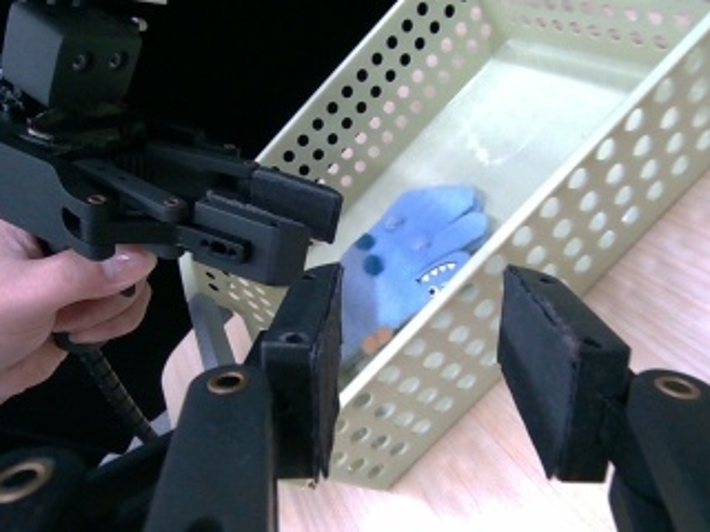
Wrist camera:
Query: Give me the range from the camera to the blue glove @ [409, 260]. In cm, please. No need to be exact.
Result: 28
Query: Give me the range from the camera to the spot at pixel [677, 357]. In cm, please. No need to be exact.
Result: 19
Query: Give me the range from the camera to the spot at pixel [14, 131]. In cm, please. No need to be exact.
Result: 18
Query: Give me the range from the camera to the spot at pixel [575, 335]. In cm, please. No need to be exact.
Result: 7
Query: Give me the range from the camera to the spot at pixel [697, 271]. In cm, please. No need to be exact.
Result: 20
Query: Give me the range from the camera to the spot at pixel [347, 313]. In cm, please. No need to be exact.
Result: 28
